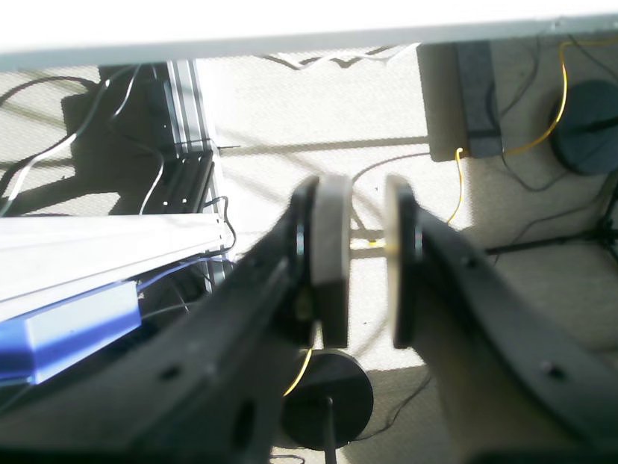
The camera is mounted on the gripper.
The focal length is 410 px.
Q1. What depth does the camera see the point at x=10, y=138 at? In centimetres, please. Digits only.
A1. 93.5

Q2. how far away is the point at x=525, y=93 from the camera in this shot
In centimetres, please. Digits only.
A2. 92.3

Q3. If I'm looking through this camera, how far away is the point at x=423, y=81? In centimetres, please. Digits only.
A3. 93.1

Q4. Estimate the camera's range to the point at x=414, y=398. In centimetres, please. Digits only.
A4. 96.7

